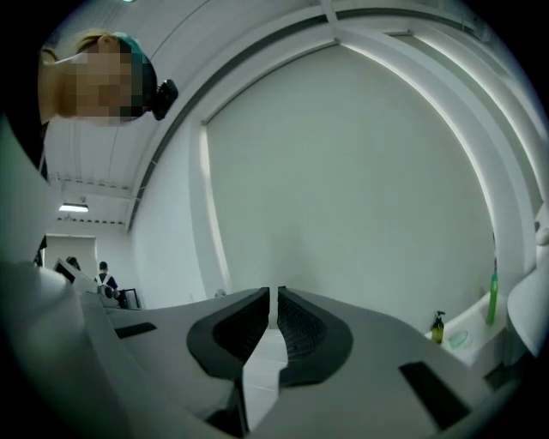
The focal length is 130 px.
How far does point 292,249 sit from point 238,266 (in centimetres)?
34.5

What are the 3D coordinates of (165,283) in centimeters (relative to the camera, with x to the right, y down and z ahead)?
(-86.4, 49.7, 78.4)

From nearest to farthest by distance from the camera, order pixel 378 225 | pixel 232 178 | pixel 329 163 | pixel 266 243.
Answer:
pixel 378 225, pixel 329 163, pixel 266 243, pixel 232 178

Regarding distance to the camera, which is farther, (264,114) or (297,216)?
(264,114)

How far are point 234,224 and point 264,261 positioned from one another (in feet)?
0.944

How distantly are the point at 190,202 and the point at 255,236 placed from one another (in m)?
0.457

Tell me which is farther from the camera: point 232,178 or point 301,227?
point 232,178

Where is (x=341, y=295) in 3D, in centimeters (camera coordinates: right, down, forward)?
(29.6, 33.4, 49.4)

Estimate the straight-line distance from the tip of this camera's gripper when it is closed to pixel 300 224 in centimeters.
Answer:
51.0

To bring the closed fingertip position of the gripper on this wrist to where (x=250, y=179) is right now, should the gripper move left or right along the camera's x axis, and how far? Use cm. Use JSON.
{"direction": "left", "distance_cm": 14.3}

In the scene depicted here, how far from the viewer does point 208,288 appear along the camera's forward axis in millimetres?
615

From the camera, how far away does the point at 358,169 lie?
0.496 metres

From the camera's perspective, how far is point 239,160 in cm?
78.7

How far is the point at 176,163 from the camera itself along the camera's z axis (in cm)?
86.4

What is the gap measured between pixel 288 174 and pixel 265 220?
26.9cm

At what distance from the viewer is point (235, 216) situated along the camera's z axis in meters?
0.766

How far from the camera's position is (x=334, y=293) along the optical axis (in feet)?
1.671

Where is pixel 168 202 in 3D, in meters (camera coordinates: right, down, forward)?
(-0.829, -0.139, 0.836)

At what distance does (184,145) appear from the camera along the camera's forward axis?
85.2 cm

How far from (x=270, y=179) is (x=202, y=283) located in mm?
672

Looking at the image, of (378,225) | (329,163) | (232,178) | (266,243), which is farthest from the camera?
(232,178)

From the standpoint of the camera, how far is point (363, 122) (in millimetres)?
475

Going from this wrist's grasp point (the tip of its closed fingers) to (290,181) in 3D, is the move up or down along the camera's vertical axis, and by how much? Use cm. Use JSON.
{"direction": "up", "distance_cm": 25.1}

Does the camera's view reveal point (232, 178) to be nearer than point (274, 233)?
No

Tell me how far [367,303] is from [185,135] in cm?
168.0

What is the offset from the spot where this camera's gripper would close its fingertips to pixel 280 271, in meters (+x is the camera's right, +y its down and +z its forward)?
(0.035, 0.201, 0.514)

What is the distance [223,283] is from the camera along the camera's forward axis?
722 millimetres
